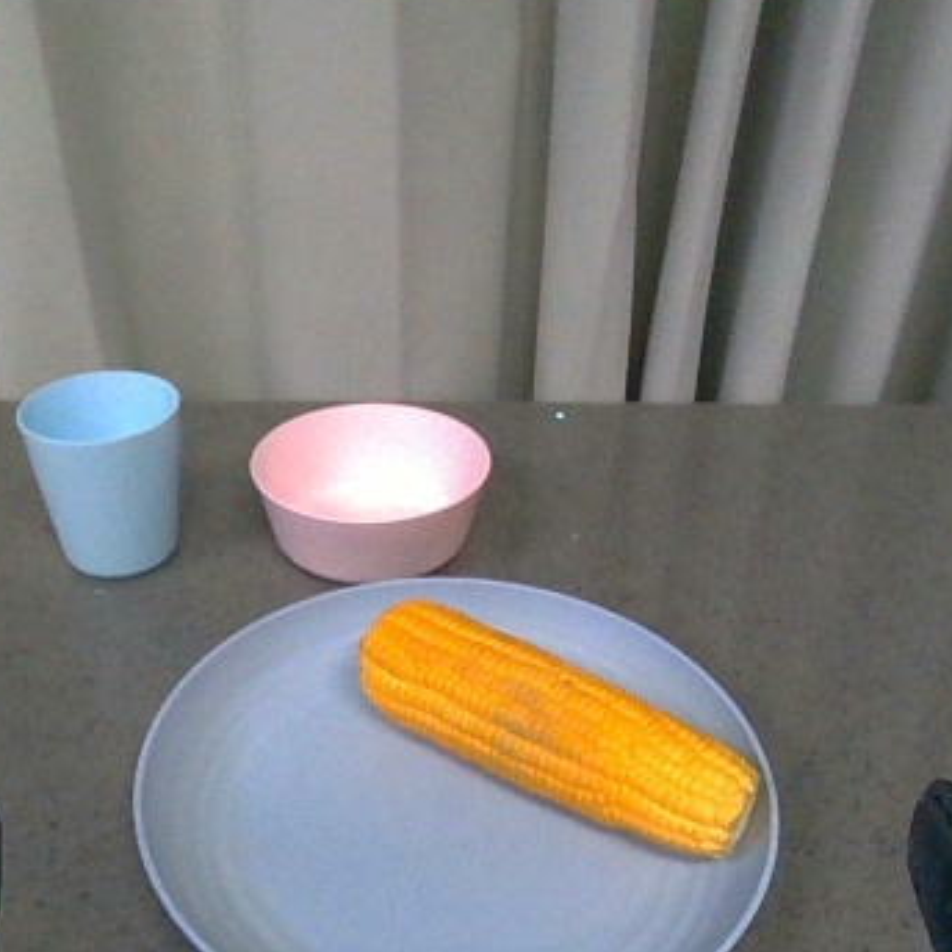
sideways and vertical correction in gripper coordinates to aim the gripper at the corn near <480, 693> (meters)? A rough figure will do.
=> Move the gripper 0.03 m to the right and 0.17 m down.
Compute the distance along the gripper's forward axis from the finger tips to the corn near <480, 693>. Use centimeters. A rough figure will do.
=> 25 cm forward.
